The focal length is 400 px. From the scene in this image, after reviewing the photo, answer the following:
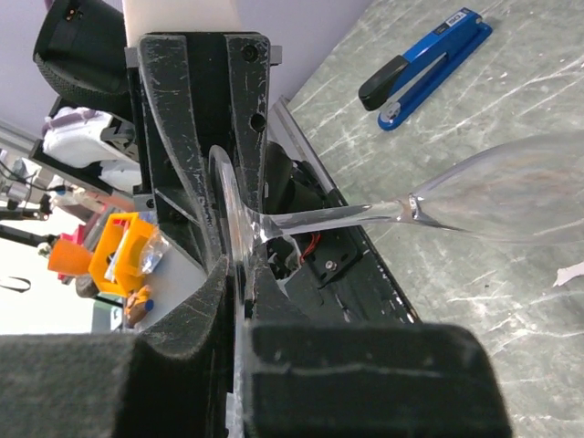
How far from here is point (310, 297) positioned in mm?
481

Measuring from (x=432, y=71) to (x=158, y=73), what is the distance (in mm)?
383

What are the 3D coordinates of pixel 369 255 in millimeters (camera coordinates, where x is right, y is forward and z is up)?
(84, 444, -40)

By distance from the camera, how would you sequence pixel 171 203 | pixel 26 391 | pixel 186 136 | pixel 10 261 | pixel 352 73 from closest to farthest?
1. pixel 26 391
2. pixel 186 136
3. pixel 171 203
4. pixel 352 73
5. pixel 10 261

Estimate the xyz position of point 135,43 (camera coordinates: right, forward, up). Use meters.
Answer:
(-0.072, 0.176, 0.081)

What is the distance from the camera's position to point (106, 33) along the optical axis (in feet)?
0.762

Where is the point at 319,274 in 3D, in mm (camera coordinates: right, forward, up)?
(32, 476, -66)

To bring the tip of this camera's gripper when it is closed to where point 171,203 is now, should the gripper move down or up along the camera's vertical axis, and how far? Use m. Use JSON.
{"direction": "up", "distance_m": 0.026}

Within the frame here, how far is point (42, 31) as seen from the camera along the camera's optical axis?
21.8 centimetres

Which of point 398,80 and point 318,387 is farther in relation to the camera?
point 398,80

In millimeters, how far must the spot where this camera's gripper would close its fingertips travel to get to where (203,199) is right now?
40

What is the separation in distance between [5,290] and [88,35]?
3.092 meters

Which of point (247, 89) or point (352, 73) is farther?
point (352, 73)

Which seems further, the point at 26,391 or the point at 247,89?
the point at 247,89

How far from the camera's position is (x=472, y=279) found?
355 millimetres

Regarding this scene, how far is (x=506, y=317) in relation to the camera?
0.325m

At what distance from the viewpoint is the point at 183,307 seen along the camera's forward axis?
0.303 feet

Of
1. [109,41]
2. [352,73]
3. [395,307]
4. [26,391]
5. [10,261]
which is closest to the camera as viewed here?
[26,391]

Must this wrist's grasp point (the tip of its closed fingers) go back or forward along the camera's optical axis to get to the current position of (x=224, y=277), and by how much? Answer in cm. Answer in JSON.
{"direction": "back", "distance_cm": 3.4}

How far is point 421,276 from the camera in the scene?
39.2 cm

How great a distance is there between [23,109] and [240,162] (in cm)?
58.5

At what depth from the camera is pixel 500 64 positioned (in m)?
0.419

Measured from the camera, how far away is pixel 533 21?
41.2cm

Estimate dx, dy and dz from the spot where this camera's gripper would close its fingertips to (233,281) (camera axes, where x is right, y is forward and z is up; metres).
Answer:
(0.000, -0.037, 0.000)

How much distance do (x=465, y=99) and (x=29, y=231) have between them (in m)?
1.358

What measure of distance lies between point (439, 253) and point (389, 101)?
210 millimetres

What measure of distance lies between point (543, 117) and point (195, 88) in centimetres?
32.8
